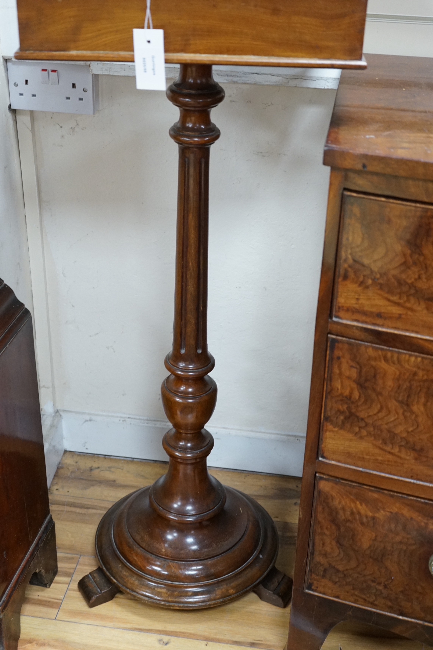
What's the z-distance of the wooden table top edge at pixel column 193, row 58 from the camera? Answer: about 1.26 m
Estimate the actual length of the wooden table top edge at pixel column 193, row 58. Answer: about 0.42 m
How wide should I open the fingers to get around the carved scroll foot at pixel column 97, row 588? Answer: about 0.06 m
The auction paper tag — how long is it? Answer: about 0.07 m
